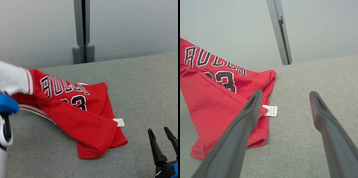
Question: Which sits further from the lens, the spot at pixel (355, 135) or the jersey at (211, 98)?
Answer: the jersey at (211, 98)

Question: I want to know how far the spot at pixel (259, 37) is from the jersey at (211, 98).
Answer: 21.4 in

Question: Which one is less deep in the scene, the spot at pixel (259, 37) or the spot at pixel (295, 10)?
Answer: the spot at pixel (295, 10)

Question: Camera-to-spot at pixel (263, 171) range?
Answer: 6.5 in

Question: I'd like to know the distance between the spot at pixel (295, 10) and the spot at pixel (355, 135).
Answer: 24.3 in

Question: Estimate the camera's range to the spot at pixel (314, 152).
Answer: 6.3 in

